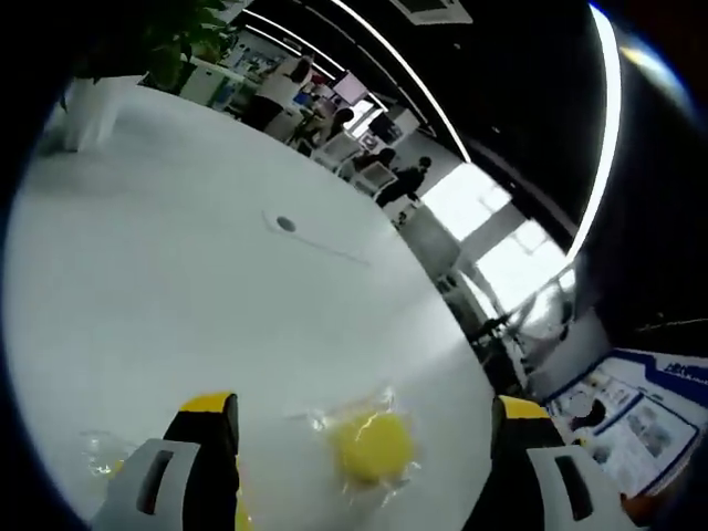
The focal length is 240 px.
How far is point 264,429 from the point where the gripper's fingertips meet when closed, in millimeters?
113

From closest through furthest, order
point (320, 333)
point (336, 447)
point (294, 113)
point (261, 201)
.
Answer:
point (336, 447) → point (320, 333) → point (261, 201) → point (294, 113)

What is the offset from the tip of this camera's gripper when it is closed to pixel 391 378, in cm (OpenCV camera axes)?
(4.0, 8.5, 21.2)

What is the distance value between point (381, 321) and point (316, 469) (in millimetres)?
293

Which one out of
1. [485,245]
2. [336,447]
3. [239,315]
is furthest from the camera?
[485,245]

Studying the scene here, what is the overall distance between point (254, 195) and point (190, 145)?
0.20 metres

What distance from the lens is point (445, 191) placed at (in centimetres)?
501.0

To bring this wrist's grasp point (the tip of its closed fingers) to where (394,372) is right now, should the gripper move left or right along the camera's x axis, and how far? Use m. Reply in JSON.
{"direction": "right", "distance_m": 0.047}

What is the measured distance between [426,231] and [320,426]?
4.689ft

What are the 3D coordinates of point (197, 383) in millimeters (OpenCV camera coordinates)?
(-135, 75, 141)

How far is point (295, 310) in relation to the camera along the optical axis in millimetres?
286

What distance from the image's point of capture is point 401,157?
18.217 feet

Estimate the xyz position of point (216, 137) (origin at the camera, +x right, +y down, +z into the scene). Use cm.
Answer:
(-36.5, -36.8, 39.3)

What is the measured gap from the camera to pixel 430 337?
0.55m

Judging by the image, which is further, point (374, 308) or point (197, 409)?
point (374, 308)

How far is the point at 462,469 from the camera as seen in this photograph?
0.972ft

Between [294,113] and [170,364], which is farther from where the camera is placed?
[294,113]

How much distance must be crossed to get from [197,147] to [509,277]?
4938mm

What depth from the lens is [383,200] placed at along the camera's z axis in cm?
351.6

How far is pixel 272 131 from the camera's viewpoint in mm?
2139

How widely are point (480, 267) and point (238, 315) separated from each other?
4927mm

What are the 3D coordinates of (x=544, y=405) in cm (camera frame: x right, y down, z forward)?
(294.9, 192.0, 267.2)

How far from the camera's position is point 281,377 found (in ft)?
0.69

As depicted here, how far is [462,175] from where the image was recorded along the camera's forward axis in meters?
4.79

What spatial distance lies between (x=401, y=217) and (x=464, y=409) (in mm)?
4395

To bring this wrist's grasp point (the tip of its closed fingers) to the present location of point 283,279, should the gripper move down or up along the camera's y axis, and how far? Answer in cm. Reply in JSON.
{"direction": "up", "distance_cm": 6.4}
